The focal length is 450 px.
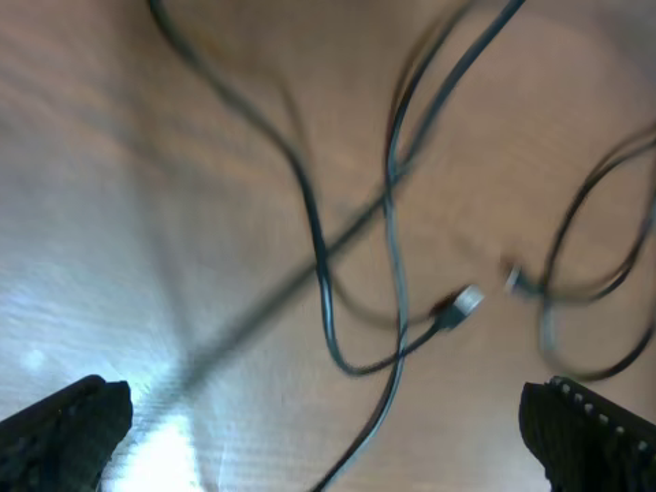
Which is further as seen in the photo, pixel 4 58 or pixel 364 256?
pixel 364 256

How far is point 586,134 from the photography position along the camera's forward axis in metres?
0.307

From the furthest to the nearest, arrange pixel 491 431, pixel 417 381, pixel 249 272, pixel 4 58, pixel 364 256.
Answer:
pixel 491 431
pixel 417 381
pixel 364 256
pixel 249 272
pixel 4 58

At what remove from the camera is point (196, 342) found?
23.5 cm

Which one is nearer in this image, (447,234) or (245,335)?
(245,335)

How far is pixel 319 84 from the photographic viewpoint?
0.233 metres

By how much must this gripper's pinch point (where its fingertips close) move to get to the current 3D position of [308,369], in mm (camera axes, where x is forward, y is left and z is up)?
(167, 11, -39)

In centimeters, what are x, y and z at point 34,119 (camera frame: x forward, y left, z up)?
(19.0, 12.7, 5.5)

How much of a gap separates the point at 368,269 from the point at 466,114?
11.2 cm

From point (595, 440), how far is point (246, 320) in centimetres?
18.9

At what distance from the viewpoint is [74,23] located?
189 mm

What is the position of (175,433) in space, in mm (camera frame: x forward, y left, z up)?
(240, 83, -102)

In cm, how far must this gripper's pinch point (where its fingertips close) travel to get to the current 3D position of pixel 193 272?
15.0

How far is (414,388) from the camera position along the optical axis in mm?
294

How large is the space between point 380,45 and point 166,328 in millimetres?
189

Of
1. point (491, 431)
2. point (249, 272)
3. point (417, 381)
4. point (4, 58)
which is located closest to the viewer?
point (4, 58)

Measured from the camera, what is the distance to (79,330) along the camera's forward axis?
0.699ft

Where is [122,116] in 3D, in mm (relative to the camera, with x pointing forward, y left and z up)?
(202, 94, 59)

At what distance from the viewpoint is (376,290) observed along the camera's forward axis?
0.269 metres

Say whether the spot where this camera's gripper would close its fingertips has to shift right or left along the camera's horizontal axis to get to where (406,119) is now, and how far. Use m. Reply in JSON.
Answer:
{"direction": "right", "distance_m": 0.046}

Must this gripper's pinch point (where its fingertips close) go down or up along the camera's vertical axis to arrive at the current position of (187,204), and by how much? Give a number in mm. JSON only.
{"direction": "up", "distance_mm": 55}

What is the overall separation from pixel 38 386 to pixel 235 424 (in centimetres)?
10.2

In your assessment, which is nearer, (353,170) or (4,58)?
(4,58)

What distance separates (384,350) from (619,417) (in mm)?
210

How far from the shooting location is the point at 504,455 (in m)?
0.339

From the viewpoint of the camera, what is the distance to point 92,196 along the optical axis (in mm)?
204

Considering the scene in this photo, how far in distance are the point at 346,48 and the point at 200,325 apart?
0.543 feet
